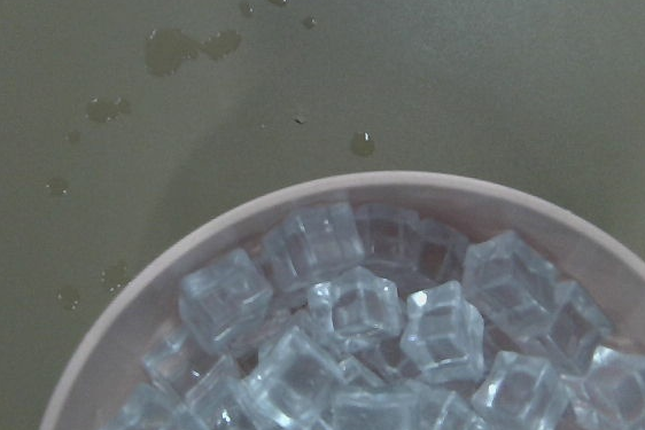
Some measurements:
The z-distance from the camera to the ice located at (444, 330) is 17 centimeters.
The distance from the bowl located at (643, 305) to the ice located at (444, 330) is 6 centimeters.
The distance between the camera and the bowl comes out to 15 centimeters.
